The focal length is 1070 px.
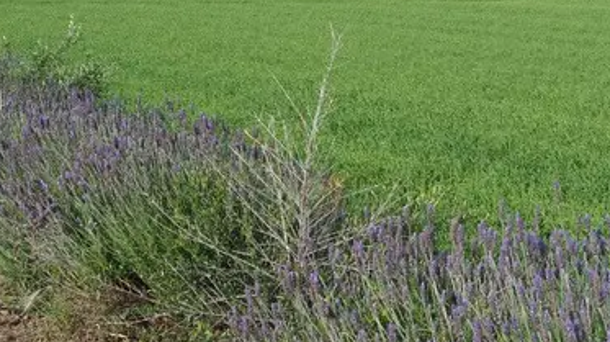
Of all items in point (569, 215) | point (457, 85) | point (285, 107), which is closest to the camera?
point (569, 215)

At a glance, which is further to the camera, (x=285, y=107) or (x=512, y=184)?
(x=285, y=107)

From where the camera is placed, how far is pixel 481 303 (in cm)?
325

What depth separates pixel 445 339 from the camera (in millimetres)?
3244

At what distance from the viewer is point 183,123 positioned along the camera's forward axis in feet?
20.2

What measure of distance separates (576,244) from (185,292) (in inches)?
74.4

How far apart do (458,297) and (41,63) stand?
24.8 ft

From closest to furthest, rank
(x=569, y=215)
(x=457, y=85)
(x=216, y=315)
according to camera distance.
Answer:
(x=216, y=315)
(x=569, y=215)
(x=457, y=85)

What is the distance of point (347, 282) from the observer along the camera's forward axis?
413 centimetres

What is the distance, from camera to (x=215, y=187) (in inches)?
203

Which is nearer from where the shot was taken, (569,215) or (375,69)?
(569,215)

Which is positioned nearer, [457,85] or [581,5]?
[457,85]

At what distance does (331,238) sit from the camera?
4.93 metres

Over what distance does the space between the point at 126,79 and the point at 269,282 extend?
14007 mm

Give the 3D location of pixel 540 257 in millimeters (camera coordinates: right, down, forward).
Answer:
(870, 320, 3949)

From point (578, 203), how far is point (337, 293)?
5.25m

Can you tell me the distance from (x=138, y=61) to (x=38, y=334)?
635 inches

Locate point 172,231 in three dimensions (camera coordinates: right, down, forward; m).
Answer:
(-0.60, 0.27, 4.89)

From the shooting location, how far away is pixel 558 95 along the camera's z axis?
16616 millimetres

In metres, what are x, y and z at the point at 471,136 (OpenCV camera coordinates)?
(1.97, -0.40, 12.58)

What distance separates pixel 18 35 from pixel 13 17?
6.89 m

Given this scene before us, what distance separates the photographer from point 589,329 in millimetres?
2887

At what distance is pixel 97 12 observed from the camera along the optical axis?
120 ft
